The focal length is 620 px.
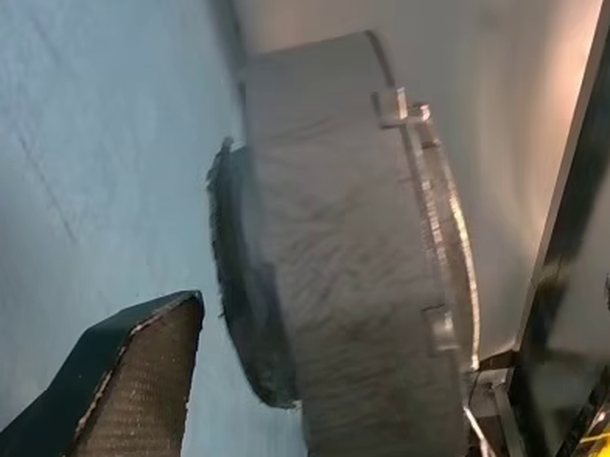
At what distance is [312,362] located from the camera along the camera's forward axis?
8.7cm

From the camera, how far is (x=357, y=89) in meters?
0.096

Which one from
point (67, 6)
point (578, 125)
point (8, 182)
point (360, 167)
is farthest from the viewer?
point (578, 125)

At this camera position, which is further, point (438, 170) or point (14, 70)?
point (14, 70)

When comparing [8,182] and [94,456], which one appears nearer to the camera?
[94,456]

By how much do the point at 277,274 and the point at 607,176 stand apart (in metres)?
0.844

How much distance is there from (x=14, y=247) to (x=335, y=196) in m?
0.141

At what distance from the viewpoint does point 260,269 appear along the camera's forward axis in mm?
87

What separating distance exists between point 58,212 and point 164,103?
170mm

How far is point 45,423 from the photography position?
0.227 feet

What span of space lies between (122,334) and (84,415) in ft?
0.043

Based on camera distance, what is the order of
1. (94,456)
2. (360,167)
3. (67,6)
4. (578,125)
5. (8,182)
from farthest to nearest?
(578,125) > (67,6) > (8,182) > (360,167) > (94,456)

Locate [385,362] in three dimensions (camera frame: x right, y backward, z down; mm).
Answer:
(12, -88, 19)

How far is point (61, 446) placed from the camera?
2.58 inches

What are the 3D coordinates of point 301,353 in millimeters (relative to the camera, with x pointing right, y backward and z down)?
(0, -87, 18)

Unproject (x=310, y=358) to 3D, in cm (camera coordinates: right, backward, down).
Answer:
(0.1, -8.7, 1.8)

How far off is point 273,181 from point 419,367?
3.4 cm

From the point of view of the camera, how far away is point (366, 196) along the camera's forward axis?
87 millimetres

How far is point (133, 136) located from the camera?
1.026ft

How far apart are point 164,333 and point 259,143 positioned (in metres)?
0.031

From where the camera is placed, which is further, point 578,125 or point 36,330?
point 578,125

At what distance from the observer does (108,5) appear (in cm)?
29.1

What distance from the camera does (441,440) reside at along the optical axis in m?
0.096
